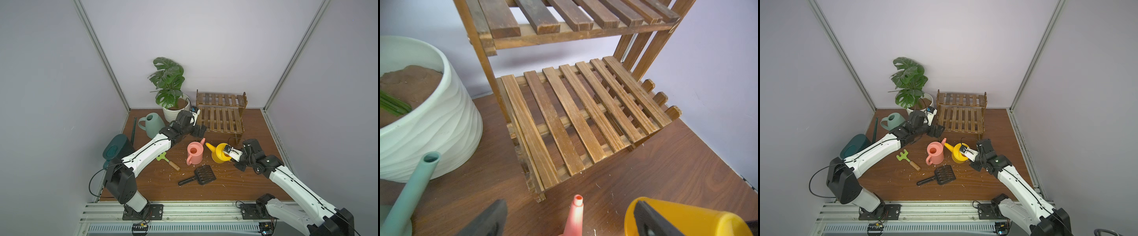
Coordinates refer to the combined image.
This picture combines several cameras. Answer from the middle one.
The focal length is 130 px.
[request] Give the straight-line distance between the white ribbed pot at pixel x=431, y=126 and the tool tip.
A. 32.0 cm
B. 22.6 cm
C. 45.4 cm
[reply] B
